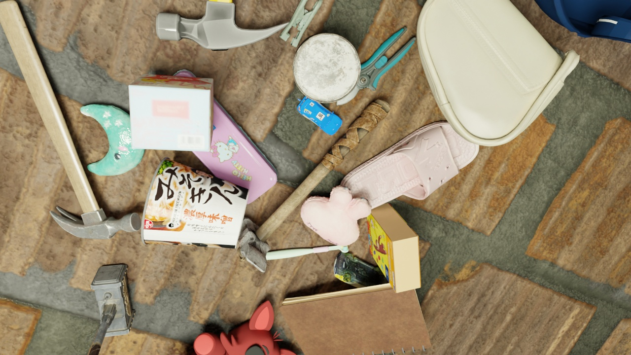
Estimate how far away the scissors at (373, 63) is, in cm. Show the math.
Edge pixels: (406, 27), (339, 105)
Real span across the line of sight ≈ 15.4 cm
Span in pixels = √((406 − 339)² + (105 − 27)²) = 103 px
Focal length ≈ 450 px
Distance = focal length × real span ÷ span in pixels = 450 × 15.4 ÷ 103 = 67.3 cm
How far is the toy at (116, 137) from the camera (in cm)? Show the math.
Edge pixels: (112, 105), (112, 175)
Real span across the line of sight ≈ 9.9 cm
Span in pixels = 175 − 105 = 70 px
Distance = focal length × real span ÷ span in pixels = 450 × 9.9 ÷ 70 = 63.6 cm
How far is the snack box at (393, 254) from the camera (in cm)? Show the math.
Edge pixels: (387, 203), (397, 293)
Real span across the line of sight ≈ 14.4 cm
Span in pixels = √((397 − 387)² + (293 − 203)²) = 91 px
Distance = focal length × real span ÷ span in pixels = 450 × 14.4 ÷ 91 = 71.2 cm
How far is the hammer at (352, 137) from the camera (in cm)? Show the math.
Edge pixels: (378, 99), (250, 263)
Real span across the line of sight ≈ 31.4 cm
Span in pixels = √((378 − 250)² + (263 − 99)²) = 208 px
Distance = focal length × real span ÷ span in pixels = 450 × 31.4 ÷ 208 = 67.9 cm
